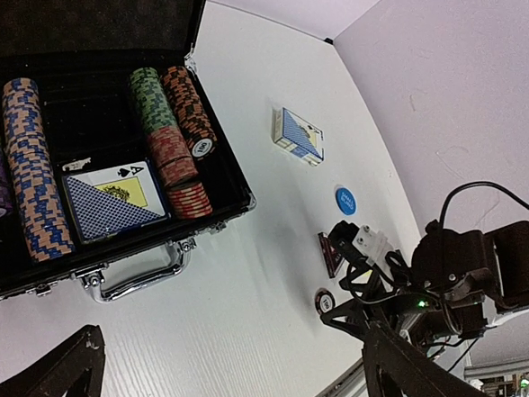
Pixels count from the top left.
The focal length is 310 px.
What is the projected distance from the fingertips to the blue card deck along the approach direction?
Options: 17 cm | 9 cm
17 cm
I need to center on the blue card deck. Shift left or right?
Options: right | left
left
